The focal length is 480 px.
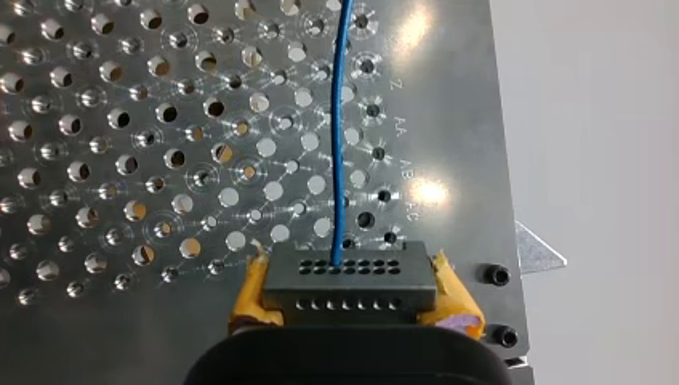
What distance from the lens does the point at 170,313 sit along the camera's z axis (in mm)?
215

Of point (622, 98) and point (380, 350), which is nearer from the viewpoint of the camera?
point (380, 350)

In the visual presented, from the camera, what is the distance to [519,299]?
0.769ft

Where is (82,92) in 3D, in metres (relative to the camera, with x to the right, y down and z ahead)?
(-0.110, -0.048, 0.206)

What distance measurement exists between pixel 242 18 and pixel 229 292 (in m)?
0.121

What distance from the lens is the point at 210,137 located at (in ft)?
0.698

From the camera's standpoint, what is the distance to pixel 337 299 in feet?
0.354

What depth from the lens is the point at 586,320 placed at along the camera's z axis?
0.861 ft

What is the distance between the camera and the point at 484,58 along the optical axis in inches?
8.92

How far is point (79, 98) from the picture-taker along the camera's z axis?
0.206 m

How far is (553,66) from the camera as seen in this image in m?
0.253

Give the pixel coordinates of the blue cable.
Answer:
(338, 121)

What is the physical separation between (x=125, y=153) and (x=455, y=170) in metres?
0.148

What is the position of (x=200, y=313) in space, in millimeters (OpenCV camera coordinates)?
(-63, 48, 216)

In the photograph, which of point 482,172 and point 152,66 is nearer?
point 152,66

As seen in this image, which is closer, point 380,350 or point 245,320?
point 380,350

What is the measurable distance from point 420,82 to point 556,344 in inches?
6.20

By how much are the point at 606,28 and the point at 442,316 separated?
226mm

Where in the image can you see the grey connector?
(348, 281)
